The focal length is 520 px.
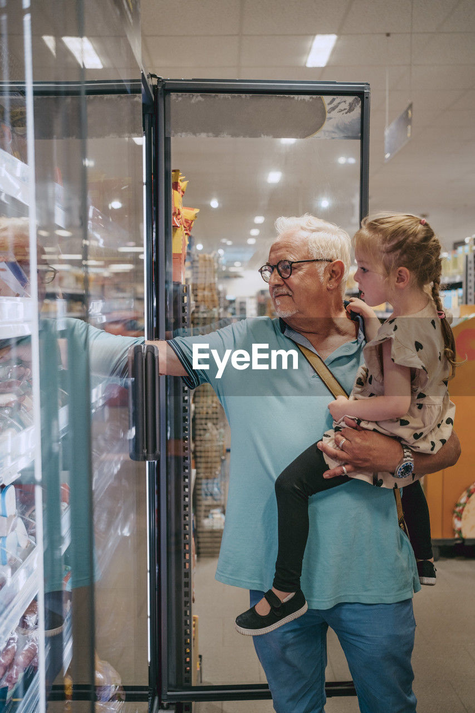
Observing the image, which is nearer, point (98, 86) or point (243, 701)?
point (98, 86)

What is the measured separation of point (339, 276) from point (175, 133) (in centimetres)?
74

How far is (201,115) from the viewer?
173 cm

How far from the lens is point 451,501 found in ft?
9.02

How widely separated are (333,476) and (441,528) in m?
1.65

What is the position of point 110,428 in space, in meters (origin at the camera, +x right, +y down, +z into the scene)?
(-0.29, 0.16, 1.18)

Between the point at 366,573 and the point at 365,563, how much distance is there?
3 centimetres

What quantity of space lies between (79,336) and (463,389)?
1652 millimetres

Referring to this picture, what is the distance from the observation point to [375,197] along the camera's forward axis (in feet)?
29.9

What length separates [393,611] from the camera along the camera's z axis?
1504 mm

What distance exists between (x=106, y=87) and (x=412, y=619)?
1610mm

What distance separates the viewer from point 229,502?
1.59m

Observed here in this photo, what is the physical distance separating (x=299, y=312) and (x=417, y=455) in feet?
1.74

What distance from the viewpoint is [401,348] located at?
135 centimetres

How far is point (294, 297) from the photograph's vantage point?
155 cm

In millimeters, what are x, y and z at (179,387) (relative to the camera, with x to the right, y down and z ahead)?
(-202, 108, 1814)

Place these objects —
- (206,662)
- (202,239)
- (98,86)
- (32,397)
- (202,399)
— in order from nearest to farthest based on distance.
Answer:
(32,397) → (98,86) → (202,239) → (206,662) → (202,399)

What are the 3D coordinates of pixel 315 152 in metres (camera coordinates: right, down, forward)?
(0.26, -0.68, 1.75)

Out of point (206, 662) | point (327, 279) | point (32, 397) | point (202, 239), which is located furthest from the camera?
point (206, 662)

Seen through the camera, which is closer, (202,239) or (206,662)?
(202,239)

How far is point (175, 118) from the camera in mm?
1721

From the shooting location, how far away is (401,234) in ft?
4.57

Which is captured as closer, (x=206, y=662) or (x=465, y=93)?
(x=206, y=662)
